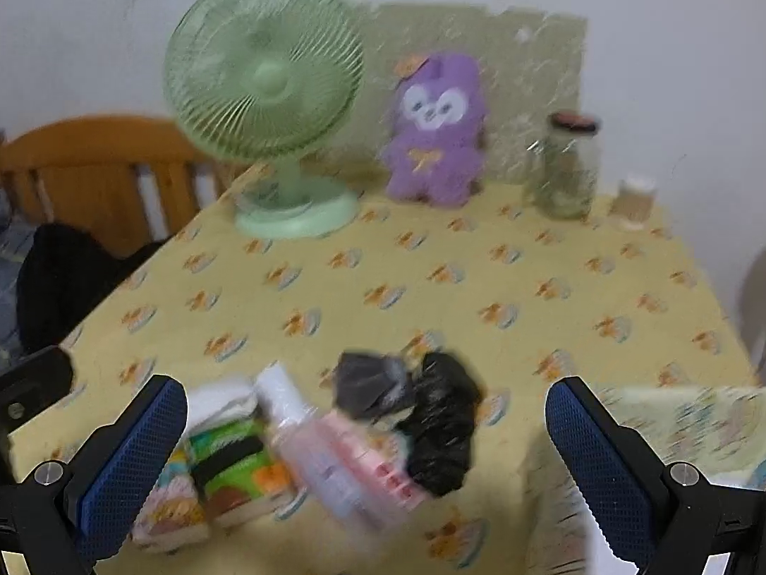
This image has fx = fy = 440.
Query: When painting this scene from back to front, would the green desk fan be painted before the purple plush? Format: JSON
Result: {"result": "no"}
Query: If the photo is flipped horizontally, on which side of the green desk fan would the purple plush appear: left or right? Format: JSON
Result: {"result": "left"}
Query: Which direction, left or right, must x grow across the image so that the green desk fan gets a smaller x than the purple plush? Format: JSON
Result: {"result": "right"}
